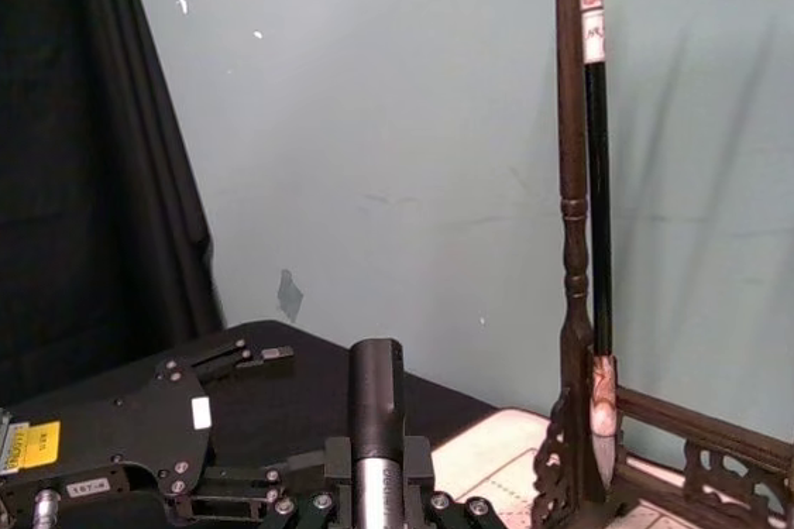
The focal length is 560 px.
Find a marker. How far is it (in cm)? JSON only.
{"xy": [377, 405], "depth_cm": 16.4}
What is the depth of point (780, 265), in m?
0.32
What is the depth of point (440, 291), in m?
0.54
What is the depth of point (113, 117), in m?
0.84
